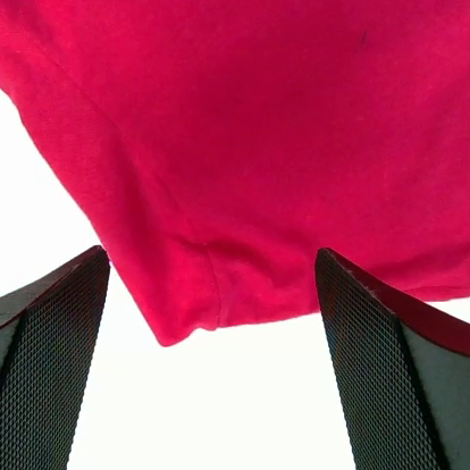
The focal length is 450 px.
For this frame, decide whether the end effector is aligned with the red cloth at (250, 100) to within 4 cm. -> Yes
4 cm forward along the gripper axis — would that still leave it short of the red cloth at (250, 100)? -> Yes
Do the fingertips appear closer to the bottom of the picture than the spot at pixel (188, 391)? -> No
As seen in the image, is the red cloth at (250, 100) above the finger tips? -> Yes
